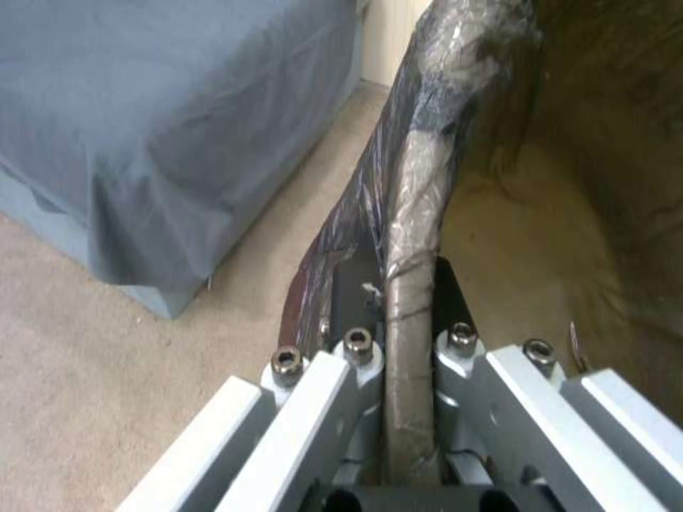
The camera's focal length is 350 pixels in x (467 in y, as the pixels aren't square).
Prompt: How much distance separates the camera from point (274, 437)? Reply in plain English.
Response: Point (274, 437) lies at roughly 6.8 cm from the camera.

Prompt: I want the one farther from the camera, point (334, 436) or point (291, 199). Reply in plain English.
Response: Between point (334, 436) and point (291, 199), the one lying at greater depth is point (291, 199).

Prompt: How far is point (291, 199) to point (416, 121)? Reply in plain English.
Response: A string stretched from point (291, 199) to point (416, 121) would measure 69.0 cm.

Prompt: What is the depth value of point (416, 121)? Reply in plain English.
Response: The estimated depth of point (416, 121) from the camera is 10.2 cm.

